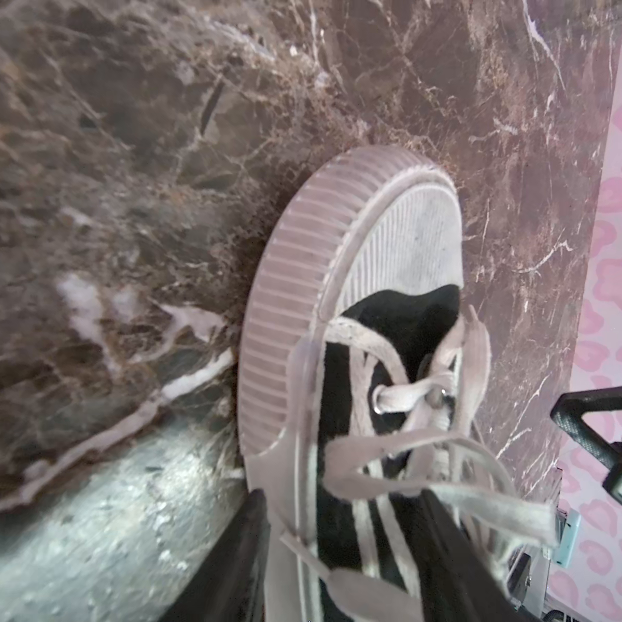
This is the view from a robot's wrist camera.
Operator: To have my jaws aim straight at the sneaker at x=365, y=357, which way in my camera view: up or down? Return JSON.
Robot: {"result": "up"}
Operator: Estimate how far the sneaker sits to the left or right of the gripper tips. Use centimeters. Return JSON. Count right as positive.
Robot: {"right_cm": 0.9}
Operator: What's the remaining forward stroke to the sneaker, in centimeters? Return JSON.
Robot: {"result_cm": 3.0}
